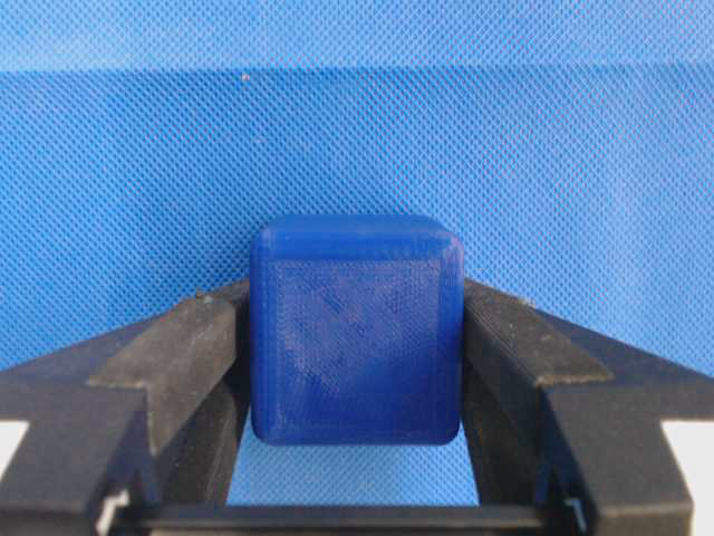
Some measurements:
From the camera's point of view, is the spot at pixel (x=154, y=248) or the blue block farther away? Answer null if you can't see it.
spot at pixel (x=154, y=248)
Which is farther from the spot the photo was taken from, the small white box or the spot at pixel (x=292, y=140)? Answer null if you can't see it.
null
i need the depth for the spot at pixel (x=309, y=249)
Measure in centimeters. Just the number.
12.5
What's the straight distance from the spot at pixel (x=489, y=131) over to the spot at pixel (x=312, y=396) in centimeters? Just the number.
7.8
